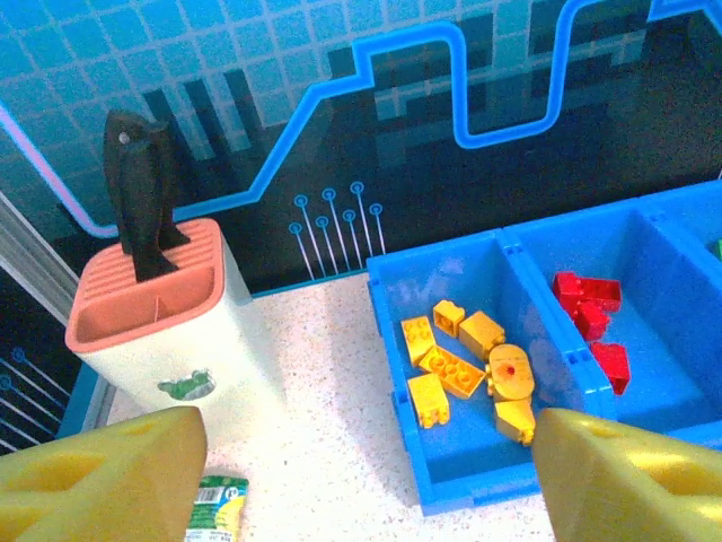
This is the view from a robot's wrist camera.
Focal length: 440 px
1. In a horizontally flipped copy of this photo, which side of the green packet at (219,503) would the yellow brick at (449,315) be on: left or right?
left
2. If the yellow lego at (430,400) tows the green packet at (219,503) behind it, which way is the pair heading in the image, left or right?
right
